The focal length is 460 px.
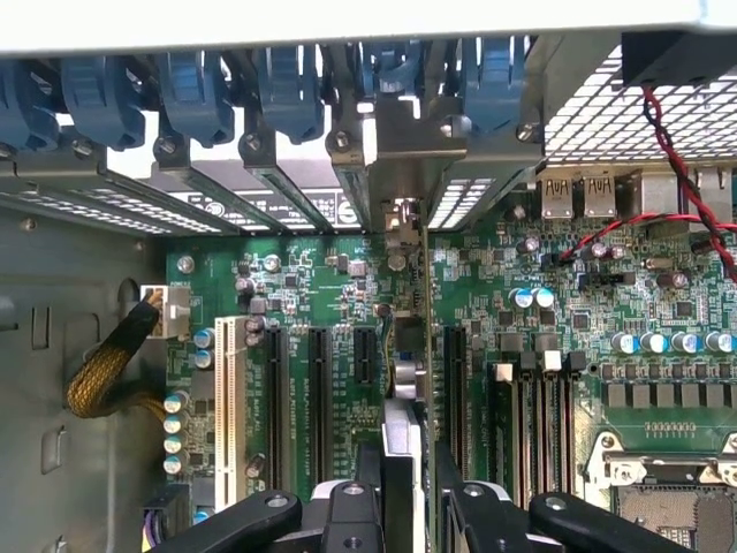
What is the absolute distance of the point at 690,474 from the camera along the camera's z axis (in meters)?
0.20

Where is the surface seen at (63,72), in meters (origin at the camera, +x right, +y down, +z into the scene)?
(-0.061, -0.042, 0.090)

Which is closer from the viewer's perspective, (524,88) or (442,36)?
(442,36)

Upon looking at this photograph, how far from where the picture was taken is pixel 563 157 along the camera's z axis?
0.544 feet

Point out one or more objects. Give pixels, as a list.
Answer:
- gpu (405,391)

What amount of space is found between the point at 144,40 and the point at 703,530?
0.871ft

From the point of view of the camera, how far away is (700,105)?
0.399 feet

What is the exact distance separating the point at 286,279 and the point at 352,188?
9.7 centimetres

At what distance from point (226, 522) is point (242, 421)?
128 millimetres

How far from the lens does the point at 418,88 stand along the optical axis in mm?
100

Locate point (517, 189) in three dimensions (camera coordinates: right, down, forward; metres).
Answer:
(0.062, -0.038, 0.188)

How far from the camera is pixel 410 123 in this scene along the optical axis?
10.1cm

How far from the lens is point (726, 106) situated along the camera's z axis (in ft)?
0.40

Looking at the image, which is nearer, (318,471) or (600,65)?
(600,65)

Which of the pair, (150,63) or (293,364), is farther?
(293,364)

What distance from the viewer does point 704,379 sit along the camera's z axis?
20.1 cm

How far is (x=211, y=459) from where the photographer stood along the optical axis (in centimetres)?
21.2

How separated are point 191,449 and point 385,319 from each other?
110mm
